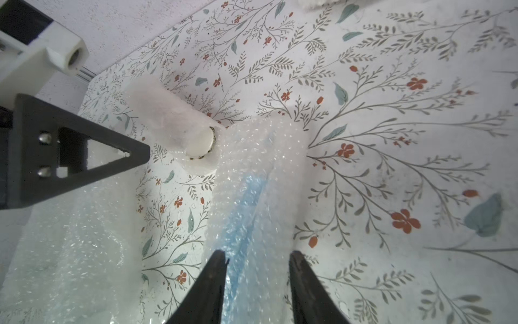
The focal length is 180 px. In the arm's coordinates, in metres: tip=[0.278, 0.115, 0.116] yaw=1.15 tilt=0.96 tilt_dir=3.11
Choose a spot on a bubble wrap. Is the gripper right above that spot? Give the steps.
Bubble wrap: pixel (263, 146)
Spot straight below the gripper: (307, 252)
Error right in the image ≈ -0.022 m
Error up in the image ≈ 0.092 m
Image right, in the arm's axes = (cos(yaw), sin(yaw)) = (cos(1.15), sin(1.15)) = (0.408, 0.913)
Image up, in the arm's axes = (-sin(yaw), cos(yaw)) = (-0.913, 0.408)
Move = error right × image right + error up × image up = -0.022 × (0.408, 0.913) + 0.092 × (-0.913, 0.408) = (-0.093, 0.017) m
Target = tip + move = (0.278, 0.115) + (-0.093, 0.017) = (0.185, 0.132) m
Distance to move = √((-0.093)² + 0.017²) = 0.095 m
Lined up (within 0.02 m)? 0.095 ≥ 0.02, so no
